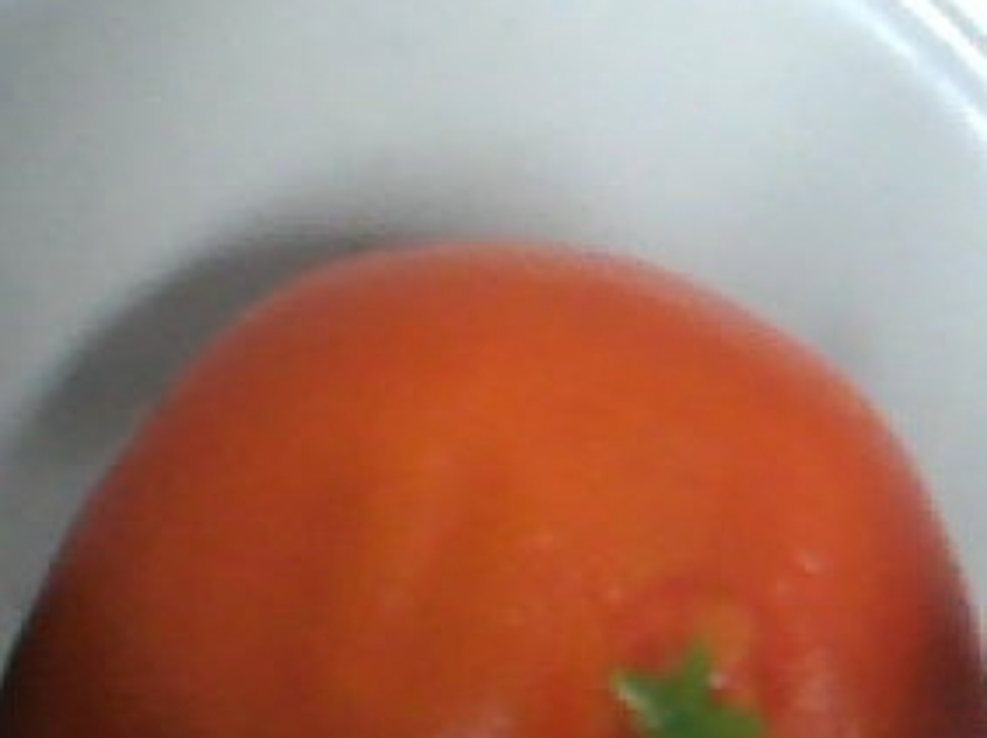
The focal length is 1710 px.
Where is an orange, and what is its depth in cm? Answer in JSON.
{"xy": [495, 732], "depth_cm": 10.0}
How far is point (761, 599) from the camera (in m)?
0.107
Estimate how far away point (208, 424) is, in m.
0.115
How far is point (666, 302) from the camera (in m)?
0.121
